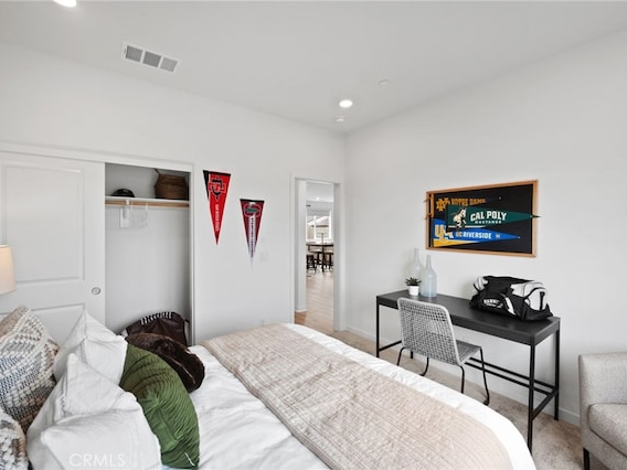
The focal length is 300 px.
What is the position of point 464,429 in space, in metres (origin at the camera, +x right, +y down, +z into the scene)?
(0.55, 0.72, 1.14)

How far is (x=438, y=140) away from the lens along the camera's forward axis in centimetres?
308

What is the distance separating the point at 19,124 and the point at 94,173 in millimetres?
530

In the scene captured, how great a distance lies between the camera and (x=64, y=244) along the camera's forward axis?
2209mm

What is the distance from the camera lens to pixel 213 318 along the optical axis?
9.65 ft

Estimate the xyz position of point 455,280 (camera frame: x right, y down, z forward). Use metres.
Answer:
(1.34, 0.44, 2.94)

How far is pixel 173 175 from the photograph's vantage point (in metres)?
3.04

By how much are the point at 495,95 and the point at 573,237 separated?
1.33m

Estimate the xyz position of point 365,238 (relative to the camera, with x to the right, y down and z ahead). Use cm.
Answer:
(64, 5, 380)

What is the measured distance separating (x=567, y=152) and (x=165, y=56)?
10.2 feet

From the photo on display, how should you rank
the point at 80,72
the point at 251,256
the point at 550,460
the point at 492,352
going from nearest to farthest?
the point at 550,460
the point at 80,72
the point at 492,352
the point at 251,256

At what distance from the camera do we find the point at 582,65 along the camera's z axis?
2.24 metres

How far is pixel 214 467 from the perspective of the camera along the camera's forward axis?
96cm

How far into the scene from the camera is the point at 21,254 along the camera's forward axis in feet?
6.69

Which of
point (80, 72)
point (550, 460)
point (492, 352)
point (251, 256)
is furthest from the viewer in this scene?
point (251, 256)

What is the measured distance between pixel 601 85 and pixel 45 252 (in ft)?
13.6

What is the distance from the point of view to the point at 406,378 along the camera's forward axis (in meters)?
1.53

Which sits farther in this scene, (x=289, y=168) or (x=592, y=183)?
(x=289, y=168)

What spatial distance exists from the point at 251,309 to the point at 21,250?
1.98 metres

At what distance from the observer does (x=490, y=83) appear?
106 inches

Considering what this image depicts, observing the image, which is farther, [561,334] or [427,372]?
[427,372]

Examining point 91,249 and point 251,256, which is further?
point 251,256

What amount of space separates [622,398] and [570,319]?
65cm
